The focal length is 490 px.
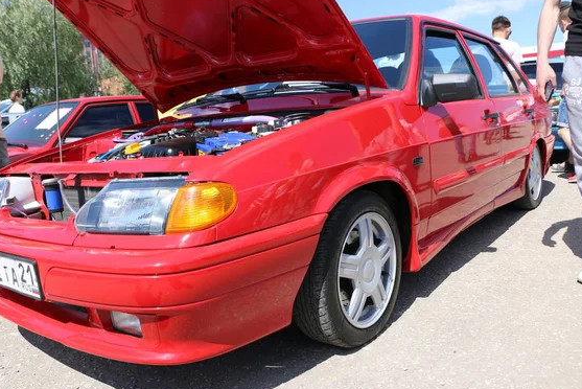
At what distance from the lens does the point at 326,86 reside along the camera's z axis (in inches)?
106

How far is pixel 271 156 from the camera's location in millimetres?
1789

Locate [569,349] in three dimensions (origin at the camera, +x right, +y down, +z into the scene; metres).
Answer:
(1.21, 0.67, 2.11)

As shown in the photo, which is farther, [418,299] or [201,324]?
[418,299]

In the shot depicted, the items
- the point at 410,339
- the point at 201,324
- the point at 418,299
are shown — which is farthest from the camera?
the point at 418,299

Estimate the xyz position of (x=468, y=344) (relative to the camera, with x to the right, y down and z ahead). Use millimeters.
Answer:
(799, 675, 2198)

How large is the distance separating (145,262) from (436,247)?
5.45 feet

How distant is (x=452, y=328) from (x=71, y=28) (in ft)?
76.1

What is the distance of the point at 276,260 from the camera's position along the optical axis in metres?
1.78

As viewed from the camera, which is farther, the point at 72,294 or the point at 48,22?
the point at 48,22

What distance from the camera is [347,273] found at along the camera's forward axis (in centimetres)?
215

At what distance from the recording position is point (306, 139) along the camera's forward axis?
1.91 metres

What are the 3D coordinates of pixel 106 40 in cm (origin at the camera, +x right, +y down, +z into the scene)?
(-109, -91, 287)

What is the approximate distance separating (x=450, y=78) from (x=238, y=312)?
1.58 m

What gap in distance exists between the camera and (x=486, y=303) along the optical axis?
260 centimetres

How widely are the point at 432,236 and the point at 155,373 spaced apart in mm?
1585

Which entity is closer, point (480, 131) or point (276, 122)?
point (276, 122)

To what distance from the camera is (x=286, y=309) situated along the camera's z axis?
1.89 m

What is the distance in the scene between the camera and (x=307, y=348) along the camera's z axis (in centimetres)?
225

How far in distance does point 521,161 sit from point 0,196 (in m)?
3.57

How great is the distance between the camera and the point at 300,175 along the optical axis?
1842 millimetres

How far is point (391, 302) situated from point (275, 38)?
1.46 m

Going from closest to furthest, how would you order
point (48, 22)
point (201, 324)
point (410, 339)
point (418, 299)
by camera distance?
point (201, 324)
point (410, 339)
point (418, 299)
point (48, 22)
